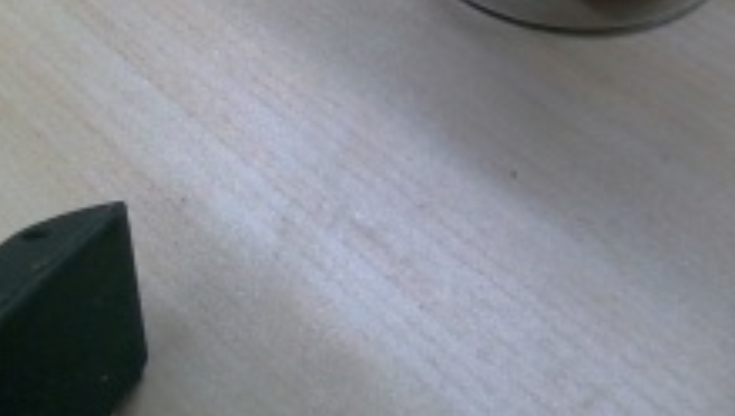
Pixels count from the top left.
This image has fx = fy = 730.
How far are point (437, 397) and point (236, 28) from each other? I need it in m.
0.068 metres.

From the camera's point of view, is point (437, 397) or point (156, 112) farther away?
Point (156, 112).

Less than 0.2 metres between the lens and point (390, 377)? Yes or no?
Yes.

